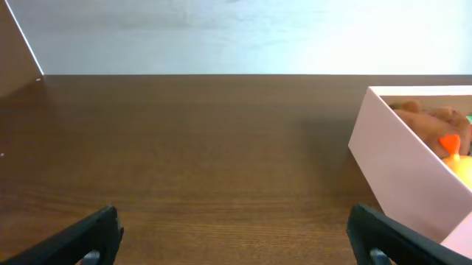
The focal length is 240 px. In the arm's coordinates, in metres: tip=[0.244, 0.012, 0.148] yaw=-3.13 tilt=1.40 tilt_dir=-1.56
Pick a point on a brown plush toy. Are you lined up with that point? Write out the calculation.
Brown plush toy: pixel (436, 122)
Where the gripper would land if lowered vertically: below the picture
Error right in the picture ~ 0.234 m
Error up in the picture ~ 0.175 m
Picture right, in the arm's axes = (cos(yaw), sin(yaw)) = (cos(-3.13), sin(-3.13)) = (-1.000, -0.012)
Picture up, in the arm's axes = (-sin(yaw), cos(yaw)) = (0.012, -1.000)
Move = error right * picture right + error up * picture up = 0.234 * (-1.000, -0.012) + 0.175 * (0.012, -1.000) = (-0.232, -0.178) m
Target = tip + move = (0.244, 0.012) + (-0.232, -0.178) = (0.012, -0.166) m
Distance to move = sqrt((-0.232)**2 + (-0.178)**2) = 0.292 m
Lined up (within 0.02 m)? 0.292 >= 0.02, so no
